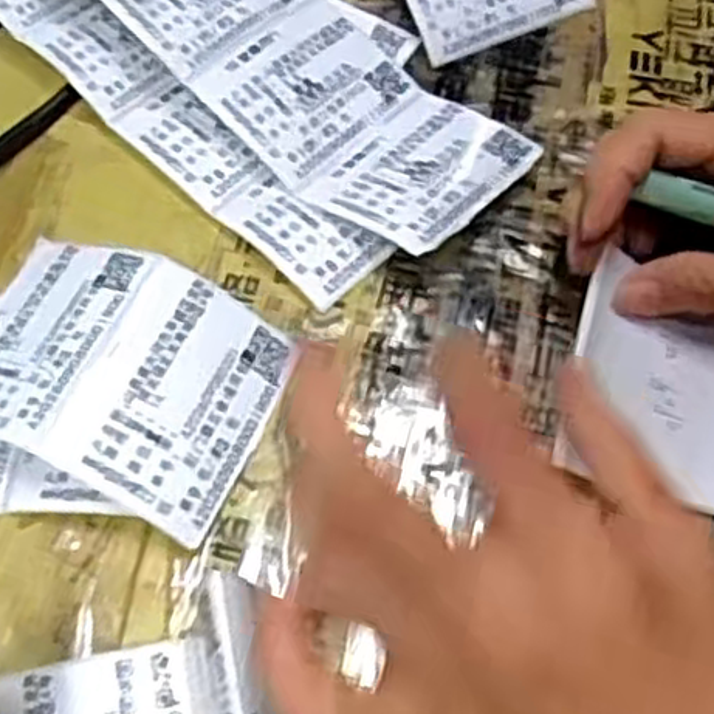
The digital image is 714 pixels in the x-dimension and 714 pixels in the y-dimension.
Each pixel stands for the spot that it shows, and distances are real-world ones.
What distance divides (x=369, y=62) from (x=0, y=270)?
175 mm

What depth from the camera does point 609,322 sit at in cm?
36.9

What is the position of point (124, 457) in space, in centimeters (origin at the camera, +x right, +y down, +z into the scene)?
(-7.5, 3.1, 33.3)

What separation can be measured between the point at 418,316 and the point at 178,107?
0.137 meters

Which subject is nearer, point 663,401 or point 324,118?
point 663,401

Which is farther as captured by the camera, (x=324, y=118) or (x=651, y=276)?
(x=324, y=118)

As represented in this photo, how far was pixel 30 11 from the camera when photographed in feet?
1.426

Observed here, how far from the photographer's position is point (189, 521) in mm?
337

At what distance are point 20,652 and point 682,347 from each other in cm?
23.9

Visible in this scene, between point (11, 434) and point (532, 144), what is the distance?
0.225m

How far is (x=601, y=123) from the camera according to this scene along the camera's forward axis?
0.426 metres

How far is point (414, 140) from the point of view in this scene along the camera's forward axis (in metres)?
0.411

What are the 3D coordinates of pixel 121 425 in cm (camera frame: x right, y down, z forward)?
(-7.7, 2.1, 33.6)

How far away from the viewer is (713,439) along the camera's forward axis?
0.359 meters

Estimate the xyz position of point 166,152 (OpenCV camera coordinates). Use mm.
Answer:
(-77, -83, 409)

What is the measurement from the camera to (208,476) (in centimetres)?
34.3

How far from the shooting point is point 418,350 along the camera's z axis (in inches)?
14.75

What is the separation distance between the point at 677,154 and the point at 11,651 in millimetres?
262

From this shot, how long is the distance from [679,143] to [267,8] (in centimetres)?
18.3

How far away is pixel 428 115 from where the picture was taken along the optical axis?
16.80 inches
